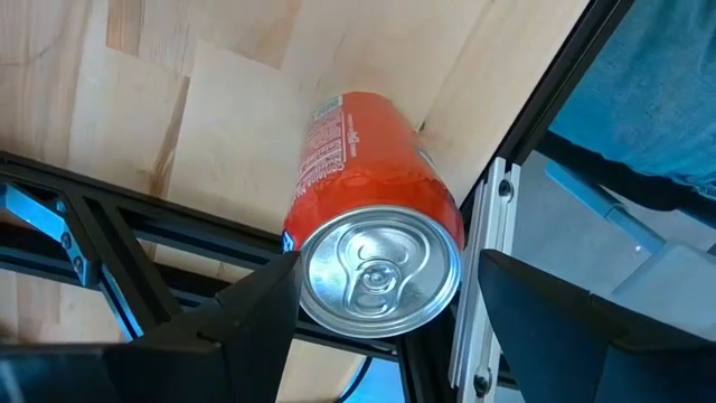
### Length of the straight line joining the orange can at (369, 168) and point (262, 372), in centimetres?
The distance is about 6.5 cm.

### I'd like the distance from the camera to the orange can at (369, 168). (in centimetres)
That's 11.4 cm.

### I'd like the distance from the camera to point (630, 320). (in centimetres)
Close to 6.4 cm.

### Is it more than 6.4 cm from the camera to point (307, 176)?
Yep.

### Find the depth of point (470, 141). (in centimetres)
22.4 cm from the camera.

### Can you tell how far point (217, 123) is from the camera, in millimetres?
It's 211 mm away.

